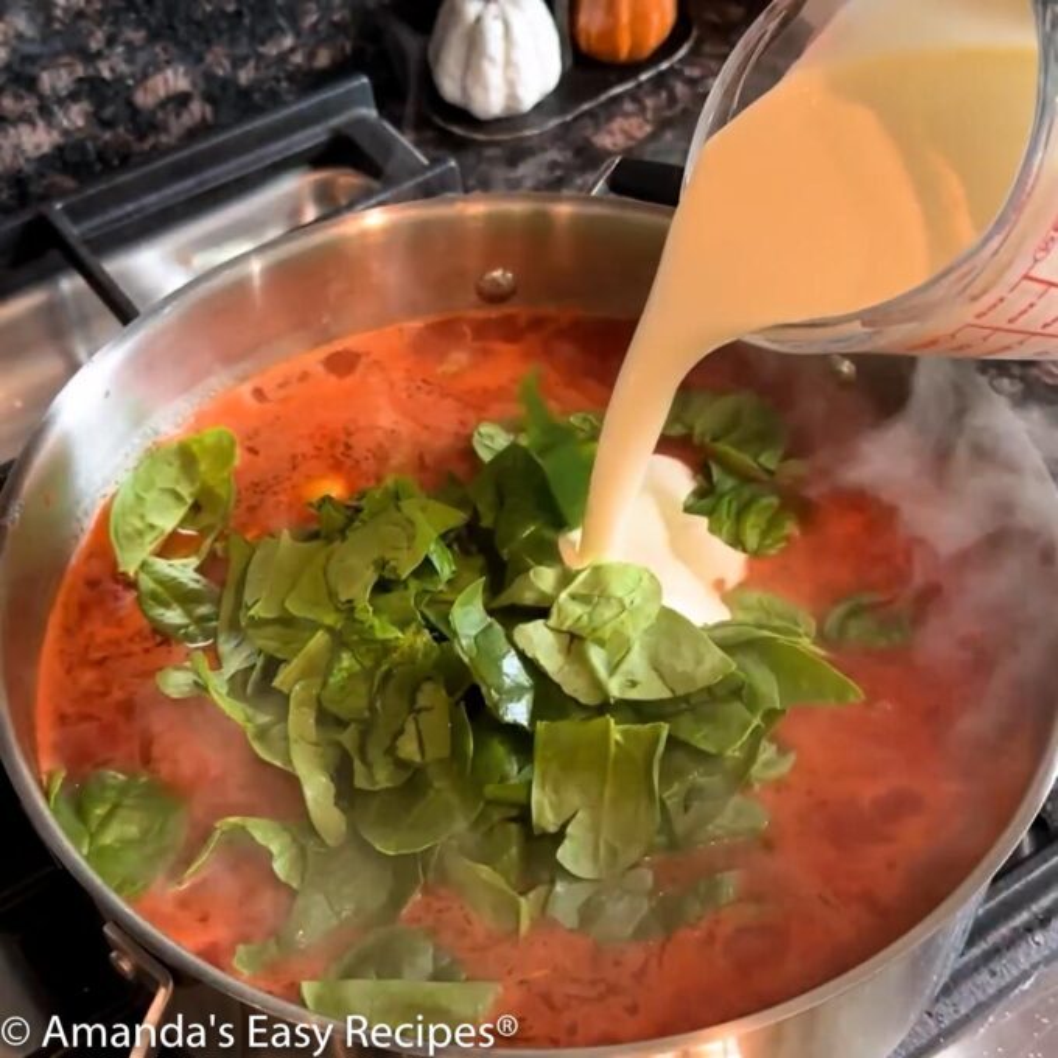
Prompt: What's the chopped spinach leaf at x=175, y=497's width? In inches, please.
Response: 1.3 inches

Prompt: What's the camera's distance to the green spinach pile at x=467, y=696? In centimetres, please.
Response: 63.6 centimetres

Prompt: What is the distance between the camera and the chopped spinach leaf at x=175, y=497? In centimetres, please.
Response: 71.0 centimetres

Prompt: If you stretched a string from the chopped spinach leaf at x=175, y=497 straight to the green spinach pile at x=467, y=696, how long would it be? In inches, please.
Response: 5.1 inches

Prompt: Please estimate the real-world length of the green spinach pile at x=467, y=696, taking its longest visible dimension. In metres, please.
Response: 0.230 metres

